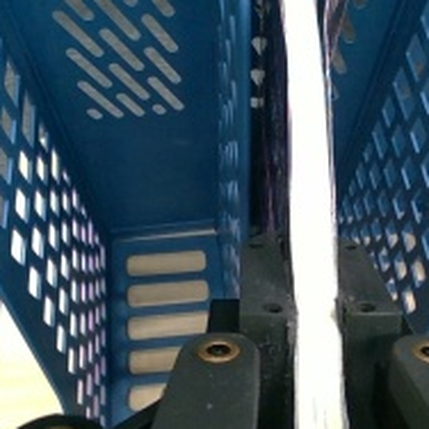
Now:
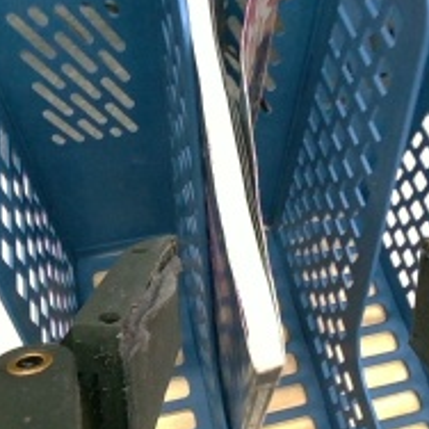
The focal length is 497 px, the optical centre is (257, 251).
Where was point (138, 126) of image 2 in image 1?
[183, 104]
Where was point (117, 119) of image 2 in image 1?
[161, 95]
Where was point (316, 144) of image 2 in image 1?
[387, 141]
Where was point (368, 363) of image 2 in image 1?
hidden
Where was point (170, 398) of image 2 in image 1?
hidden
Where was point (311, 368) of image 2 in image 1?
hidden
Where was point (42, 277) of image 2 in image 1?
[64, 267]
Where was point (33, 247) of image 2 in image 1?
[56, 235]
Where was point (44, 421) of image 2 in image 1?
on the gripper
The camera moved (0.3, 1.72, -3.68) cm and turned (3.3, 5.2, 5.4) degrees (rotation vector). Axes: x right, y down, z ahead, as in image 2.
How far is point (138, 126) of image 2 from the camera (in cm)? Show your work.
Match in image 1: (183, 104)
Lens distortion: small
Corrected for the turn = (183, 104) rotated by (-3.3, -5.2, -5.4) degrees = (125, 142)
Parallax in y = 142 − 126 = 16 px
Pixels from centre = 142 − 251 = -109 px
Depth = (focal length × move down − pixels from centre × move ahead) ÷ parallax = (497 × 1.72 − (-109) × (-3.68)) ÷ 16 = (854.84 − 401.12) ÷ 16 = 453.72 ÷ 16 = 28.4 cm
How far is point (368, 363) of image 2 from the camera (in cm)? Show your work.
Match in image 1: hidden, so can't triangulate
Depth by eye ≈ 38.2 cm
